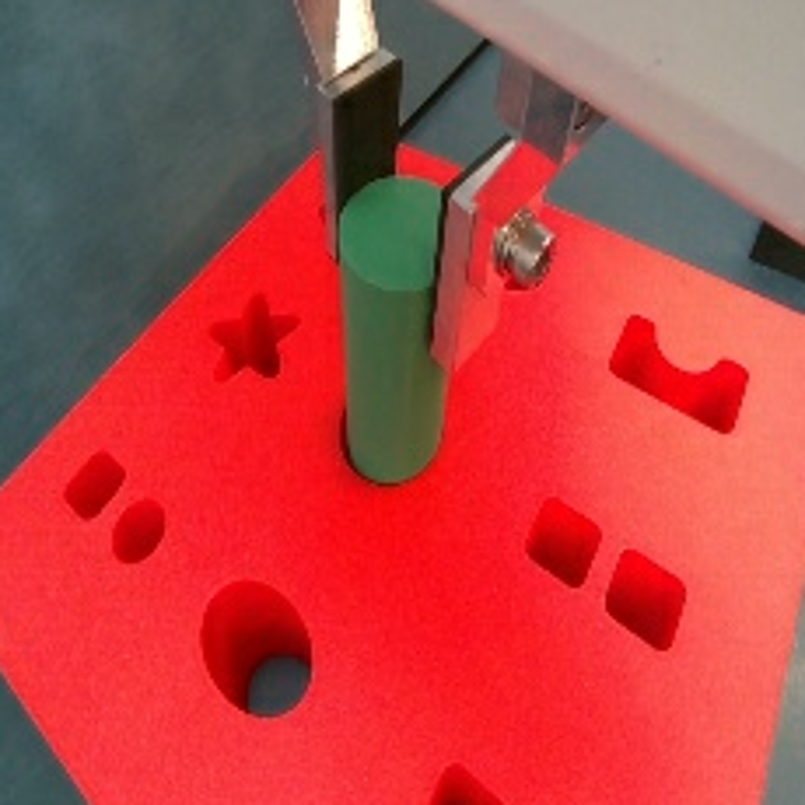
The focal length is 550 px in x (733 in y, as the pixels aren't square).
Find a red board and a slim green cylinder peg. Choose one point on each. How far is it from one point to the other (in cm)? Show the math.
Red board: at (582, 617), depth: about 15.4 cm
Slim green cylinder peg: at (390, 232), depth: about 13.8 cm
Offset across the image: about 9.5 cm
Depth offset = 15.4 - 13.8 = 1.6 cm
Total distance = sqrt(offset across the image^2 + depth offset^2) = sqrt(9.5^2 + 1.6^2) = 9.6 cm
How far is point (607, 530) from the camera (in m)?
0.166
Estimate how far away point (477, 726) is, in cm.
14.3
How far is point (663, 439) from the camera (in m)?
0.179
